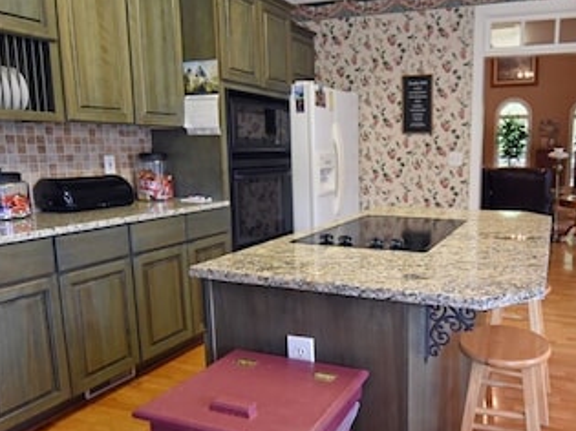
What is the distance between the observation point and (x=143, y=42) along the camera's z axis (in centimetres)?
293

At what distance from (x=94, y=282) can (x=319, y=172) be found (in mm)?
1821

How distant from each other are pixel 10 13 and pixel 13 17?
0.06ft

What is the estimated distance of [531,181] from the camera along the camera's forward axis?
5.34 m

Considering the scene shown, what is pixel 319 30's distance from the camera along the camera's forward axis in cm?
460

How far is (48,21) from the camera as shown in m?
2.52

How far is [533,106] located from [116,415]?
1017 cm

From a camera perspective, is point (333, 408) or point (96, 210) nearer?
point (333, 408)

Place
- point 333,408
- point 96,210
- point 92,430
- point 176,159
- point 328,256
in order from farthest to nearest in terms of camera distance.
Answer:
point 176,159
point 96,210
point 92,430
point 328,256
point 333,408

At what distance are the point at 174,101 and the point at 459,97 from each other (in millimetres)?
2354

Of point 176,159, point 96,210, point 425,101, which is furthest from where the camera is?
point 425,101

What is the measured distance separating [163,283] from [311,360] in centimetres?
163

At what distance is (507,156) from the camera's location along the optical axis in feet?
32.8

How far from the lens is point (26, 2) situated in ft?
8.01

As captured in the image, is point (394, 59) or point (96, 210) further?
point (394, 59)

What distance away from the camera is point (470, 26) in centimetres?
384

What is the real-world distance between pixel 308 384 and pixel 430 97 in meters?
3.52

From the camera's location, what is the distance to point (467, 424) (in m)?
1.41

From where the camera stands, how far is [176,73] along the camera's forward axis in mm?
3128

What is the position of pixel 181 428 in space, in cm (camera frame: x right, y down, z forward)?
(-21, 46, 109)

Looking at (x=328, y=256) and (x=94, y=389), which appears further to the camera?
(x=94, y=389)

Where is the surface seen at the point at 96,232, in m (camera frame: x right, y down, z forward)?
(-0.83, 0.08, 2.46)

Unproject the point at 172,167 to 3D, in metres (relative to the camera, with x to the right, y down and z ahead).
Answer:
(-0.69, -0.31, 3.38)
